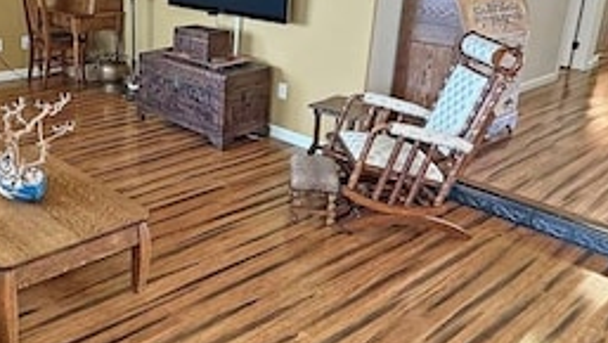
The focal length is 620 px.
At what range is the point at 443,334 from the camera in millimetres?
2672

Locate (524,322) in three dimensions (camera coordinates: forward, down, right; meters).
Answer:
(2.84, 0.58, 0.82)

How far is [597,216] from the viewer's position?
366cm

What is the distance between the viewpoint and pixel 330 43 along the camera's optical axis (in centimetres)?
430

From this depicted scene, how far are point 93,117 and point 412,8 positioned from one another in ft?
8.23

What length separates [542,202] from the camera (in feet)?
12.3

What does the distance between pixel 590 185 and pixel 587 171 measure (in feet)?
0.85

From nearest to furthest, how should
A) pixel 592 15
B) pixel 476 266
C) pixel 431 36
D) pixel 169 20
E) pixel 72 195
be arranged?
1. pixel 72 195
2. pixel 476 266
3. pixel 431 36
4. pixel 169 20
5. pixel 592 15

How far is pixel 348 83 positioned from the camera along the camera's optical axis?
14.1 feet

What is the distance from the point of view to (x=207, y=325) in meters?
2.49

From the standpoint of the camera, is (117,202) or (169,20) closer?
(117,202)

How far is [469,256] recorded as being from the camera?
3.30m

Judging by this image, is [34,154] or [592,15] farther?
[592,15]

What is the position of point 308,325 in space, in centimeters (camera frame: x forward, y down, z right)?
(260, 59, -1)

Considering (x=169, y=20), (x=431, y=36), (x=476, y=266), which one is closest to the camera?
(x=476, y=266)

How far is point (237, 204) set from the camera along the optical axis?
3.53m

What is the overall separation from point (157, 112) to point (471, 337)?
9.45 feet

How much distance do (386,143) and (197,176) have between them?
1.14 m

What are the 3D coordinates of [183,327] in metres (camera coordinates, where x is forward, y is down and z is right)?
(2.46, 0.60, -0.49)

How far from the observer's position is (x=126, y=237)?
2.36 metres

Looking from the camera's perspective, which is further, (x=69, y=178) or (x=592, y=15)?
(x=592, y=15)

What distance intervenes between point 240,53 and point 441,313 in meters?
2.68

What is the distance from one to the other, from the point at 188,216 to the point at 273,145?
1.35m
